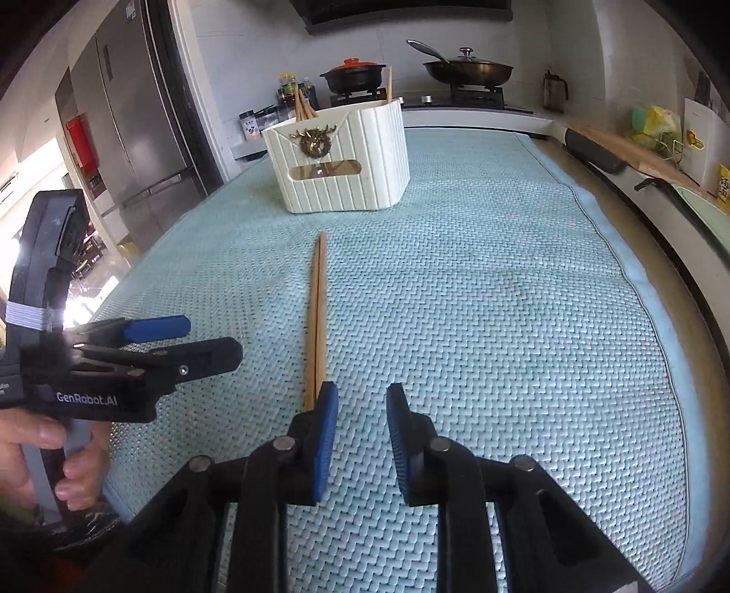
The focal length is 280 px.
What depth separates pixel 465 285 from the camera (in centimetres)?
20.9

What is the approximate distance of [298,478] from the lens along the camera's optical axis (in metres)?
0.07

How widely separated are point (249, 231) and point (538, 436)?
39.1cm

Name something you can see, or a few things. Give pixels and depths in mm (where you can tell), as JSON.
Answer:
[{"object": "mat", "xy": [502, 319], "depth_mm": 179}, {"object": "fridge", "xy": [136, 136]}, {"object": "pot", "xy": [351, 75], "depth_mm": 714}]

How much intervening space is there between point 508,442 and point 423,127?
2.498ft

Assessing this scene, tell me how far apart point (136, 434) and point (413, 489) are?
0.740 feet

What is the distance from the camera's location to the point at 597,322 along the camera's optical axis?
0.511ft

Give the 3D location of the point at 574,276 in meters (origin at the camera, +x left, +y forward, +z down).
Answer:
(-0.187, 0.192, -0.035)

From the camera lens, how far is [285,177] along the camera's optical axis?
314 mm

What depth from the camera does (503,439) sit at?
0.408 ft

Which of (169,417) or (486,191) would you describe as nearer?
(169,417)

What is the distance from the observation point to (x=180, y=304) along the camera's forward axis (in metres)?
0.27

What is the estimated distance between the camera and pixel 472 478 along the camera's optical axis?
0.06m

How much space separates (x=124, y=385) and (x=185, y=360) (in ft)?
0.13

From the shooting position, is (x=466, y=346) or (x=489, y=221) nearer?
(x=466, y=346)

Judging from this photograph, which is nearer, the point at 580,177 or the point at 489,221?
the point at 489,221

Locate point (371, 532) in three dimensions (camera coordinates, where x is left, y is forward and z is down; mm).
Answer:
(-5, 105, 104)

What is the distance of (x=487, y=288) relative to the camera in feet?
0.67
